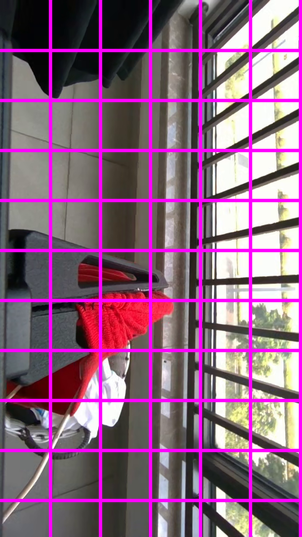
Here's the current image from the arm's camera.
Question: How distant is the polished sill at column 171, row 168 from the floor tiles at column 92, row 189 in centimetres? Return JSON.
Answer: {"value_cm": 32}

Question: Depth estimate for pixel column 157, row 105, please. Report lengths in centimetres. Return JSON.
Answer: {"value_cm": 99}

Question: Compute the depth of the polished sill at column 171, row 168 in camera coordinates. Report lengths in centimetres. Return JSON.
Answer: {"value_cm": 92}

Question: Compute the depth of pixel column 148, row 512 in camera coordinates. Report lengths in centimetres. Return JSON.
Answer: {"value_cm": 85}

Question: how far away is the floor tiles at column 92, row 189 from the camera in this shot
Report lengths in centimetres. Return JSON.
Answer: {"value_cm": 105}

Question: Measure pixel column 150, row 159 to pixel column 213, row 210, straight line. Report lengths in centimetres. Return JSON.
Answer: {"value_cm": 30}

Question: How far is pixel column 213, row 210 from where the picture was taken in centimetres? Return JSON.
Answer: {"value_cm": 93}

